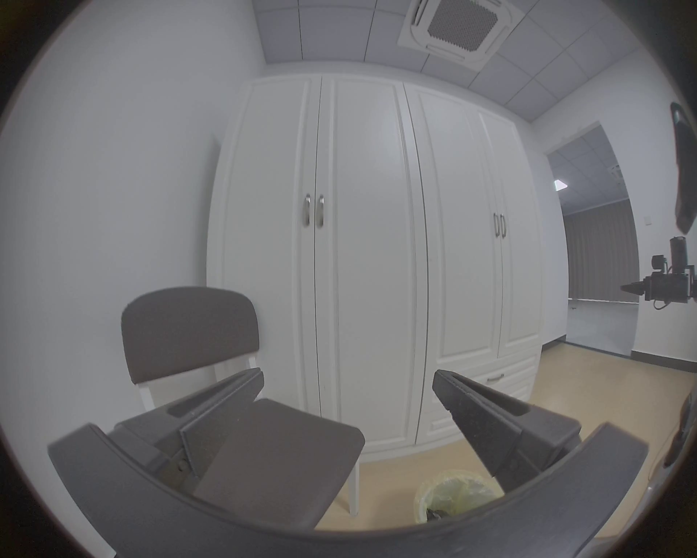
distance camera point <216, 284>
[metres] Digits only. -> 0.574
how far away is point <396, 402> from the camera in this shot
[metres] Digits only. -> 0.640
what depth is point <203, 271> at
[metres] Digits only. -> 0.782
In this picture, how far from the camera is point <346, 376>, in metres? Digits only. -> 0.622
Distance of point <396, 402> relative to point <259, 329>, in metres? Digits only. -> 0.582
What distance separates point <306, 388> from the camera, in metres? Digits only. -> 0.608
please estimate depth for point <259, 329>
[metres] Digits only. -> 0.589
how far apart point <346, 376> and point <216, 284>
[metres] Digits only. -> 0.559
